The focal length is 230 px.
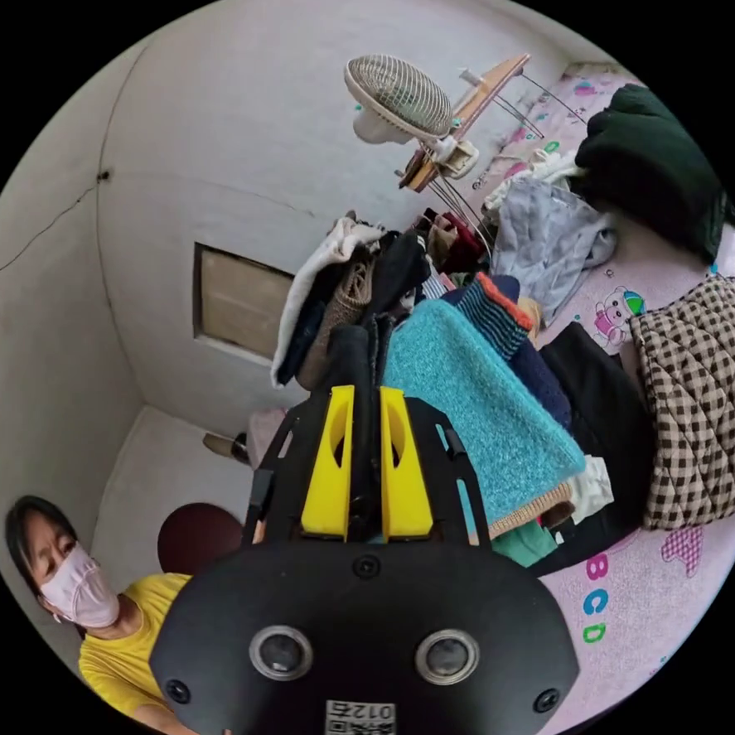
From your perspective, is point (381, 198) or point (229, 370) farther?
point (229, 370)

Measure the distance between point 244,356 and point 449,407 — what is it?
2188mm

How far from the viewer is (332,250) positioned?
31.1 centimetres

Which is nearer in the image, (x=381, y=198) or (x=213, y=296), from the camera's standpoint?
(x=381, y=198)

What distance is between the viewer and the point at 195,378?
220.0 cm

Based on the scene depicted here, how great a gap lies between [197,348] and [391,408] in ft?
8.01

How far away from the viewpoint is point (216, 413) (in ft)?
8.88

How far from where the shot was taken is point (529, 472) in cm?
9.0

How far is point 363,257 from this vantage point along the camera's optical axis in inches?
14.44

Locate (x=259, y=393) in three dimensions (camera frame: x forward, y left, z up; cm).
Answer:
(234.4, 116.8, -26.6)

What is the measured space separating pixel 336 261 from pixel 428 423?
0.29 meters

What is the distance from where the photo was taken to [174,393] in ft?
7.99

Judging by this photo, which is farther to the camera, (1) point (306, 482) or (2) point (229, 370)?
(2) point (229, 370)

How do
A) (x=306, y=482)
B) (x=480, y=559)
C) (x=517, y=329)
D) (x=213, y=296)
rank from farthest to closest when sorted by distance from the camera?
(x=213, y=296) → (x=517, y=329) → (x=306, y=482) → (x=480, y=559)

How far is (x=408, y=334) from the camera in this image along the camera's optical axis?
0.587ft

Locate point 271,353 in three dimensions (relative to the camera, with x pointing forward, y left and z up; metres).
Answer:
(1.954, 0.851, 0.133)

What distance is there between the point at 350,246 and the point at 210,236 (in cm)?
148.6

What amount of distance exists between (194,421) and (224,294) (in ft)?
8.28

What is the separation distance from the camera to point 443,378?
0.14 meters

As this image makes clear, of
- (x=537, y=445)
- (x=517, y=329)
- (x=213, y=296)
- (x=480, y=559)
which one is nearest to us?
(x=480, y=559)

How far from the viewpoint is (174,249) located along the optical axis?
1.21 metres

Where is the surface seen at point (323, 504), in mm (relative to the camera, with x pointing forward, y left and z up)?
(61, 13, -40)

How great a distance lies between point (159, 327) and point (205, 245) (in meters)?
1.11
